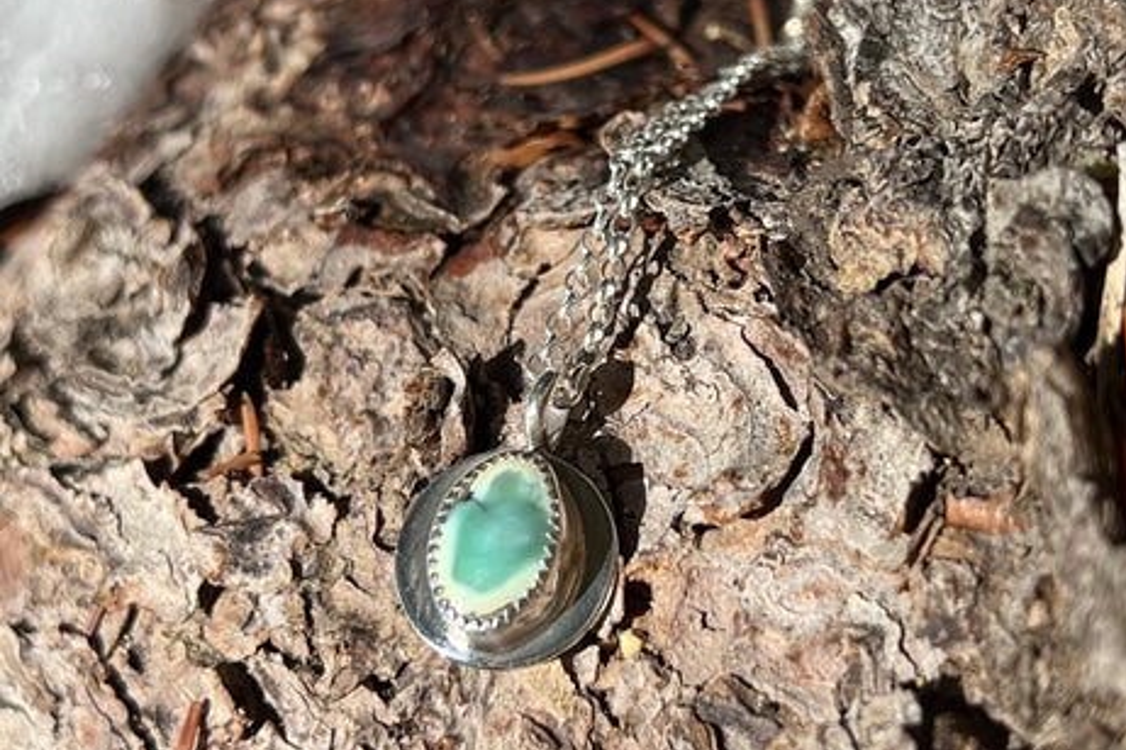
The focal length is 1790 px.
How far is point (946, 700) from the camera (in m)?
0.141
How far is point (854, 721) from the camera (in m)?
0.143
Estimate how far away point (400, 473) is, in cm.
17.0
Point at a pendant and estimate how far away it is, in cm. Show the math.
Position in the image: (508, 558)
Edges: (417, 629), (595, 488)
Apparent span = √((595 − 417)² + (629 − 488)²) = 227 px
Real span ≈ 2.1 cm
Depth = focal length × real span ÷ apparent span = 1790 × 2.1 ÷ 227 = 16.6 cm
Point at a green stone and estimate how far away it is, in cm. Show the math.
Position in the image: (495, 539)
Edges: (466, 614), (527, 463)
Apparent span = √((527 − 466)² + (614 − 463)²) = 163 px
Real span ≈ 1.5 cm
Depth = focal length × real span ÷ apparent span = 1790 × 1.5 ÷ 163 = 16.5 cm
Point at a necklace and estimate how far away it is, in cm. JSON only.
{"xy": [532, 497], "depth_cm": 16.4}
